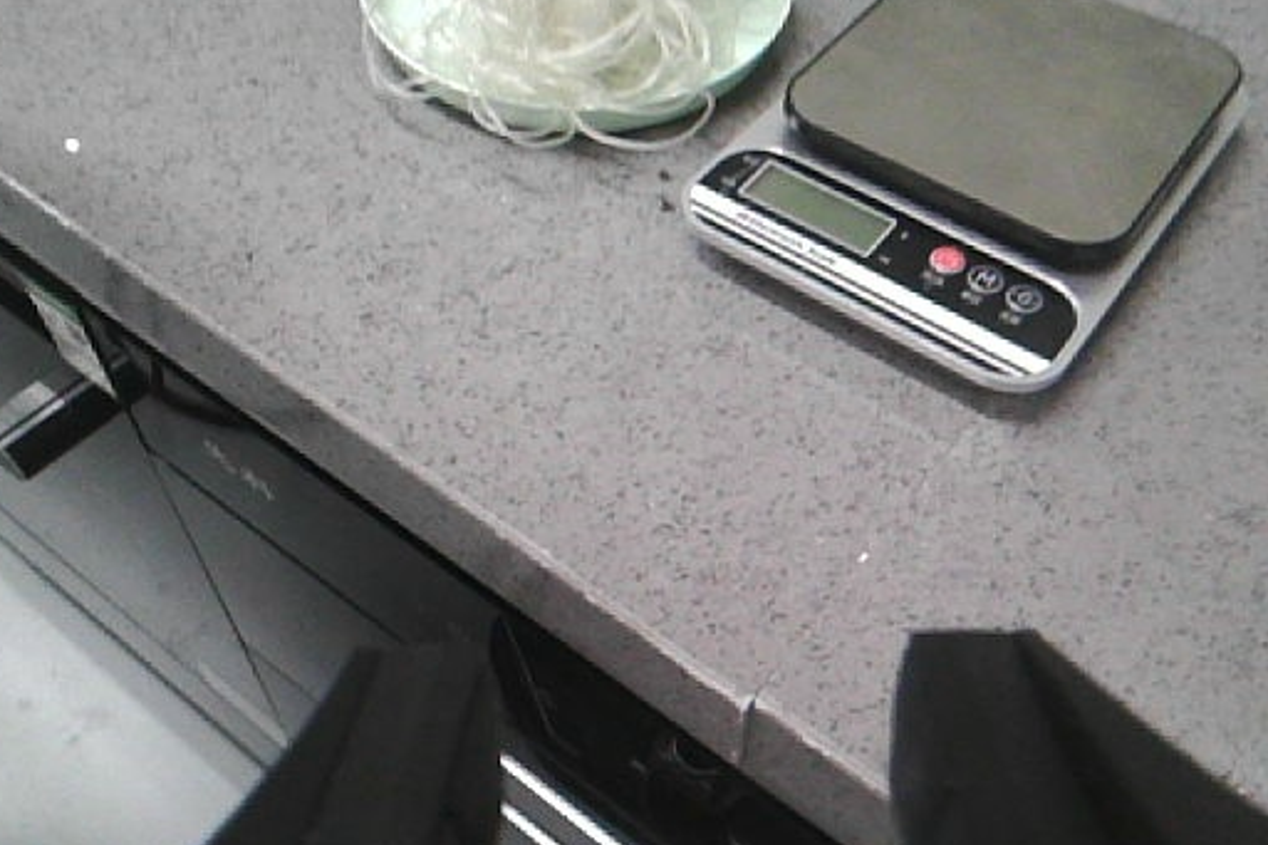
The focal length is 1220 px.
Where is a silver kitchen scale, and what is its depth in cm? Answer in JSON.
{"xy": [964, 177], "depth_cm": 42.7}
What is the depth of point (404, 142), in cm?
48.4
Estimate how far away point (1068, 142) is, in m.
0.441
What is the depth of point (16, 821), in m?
1.189
